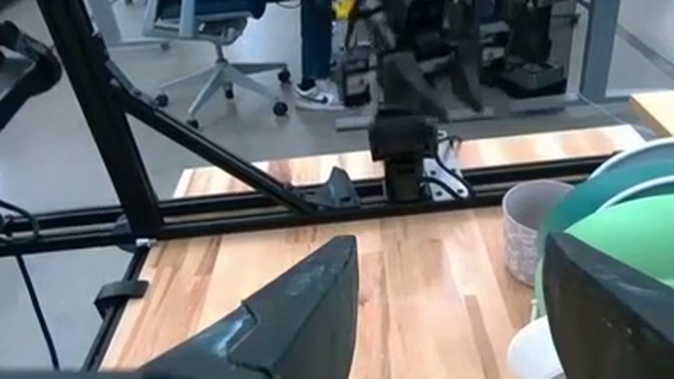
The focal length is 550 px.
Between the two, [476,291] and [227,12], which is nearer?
[476,291]

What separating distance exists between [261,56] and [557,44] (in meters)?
1.612

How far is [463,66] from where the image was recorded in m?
0.521

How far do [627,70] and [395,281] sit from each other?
258.2cm

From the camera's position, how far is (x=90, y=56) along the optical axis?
0.659m

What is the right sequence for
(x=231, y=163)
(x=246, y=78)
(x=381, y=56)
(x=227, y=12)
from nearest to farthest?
(x=381, y=56)
(x=231, y=163)
(x=227, y=12)
(x=246, y=78)

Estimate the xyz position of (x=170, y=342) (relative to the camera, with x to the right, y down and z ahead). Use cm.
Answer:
(-18.3, 17.0, 63.6)

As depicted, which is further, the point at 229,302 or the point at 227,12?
the point at 227,12

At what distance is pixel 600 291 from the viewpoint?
0.077 metres

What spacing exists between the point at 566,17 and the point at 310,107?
4.152 feet

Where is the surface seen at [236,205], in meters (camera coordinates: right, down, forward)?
(-0.144, 0.023, 0.824)

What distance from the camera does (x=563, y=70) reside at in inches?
97.65

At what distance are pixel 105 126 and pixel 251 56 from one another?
2547 millimetres

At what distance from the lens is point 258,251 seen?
0.750 m

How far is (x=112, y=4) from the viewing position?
3.775 metres

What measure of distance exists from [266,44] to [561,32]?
1708 mm

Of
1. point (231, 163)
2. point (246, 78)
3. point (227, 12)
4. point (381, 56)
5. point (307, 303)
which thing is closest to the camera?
point (307, 303)

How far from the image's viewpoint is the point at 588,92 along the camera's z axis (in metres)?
2.389

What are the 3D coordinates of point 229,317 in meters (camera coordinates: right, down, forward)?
(-0.014, 0.017, 0.074)

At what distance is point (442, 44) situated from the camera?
1.720 ft

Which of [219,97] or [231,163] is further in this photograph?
[219,97]

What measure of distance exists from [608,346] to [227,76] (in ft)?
9.322

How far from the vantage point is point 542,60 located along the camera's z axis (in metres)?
2.429
